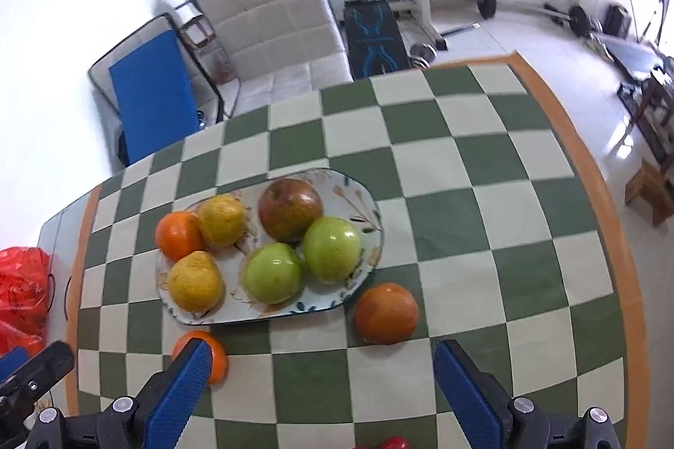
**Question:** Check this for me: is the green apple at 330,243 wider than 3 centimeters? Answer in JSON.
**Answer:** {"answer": true}

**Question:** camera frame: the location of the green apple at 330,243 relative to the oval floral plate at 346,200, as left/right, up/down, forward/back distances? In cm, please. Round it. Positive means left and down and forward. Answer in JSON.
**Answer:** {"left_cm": 2, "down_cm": 5, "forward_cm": -6}

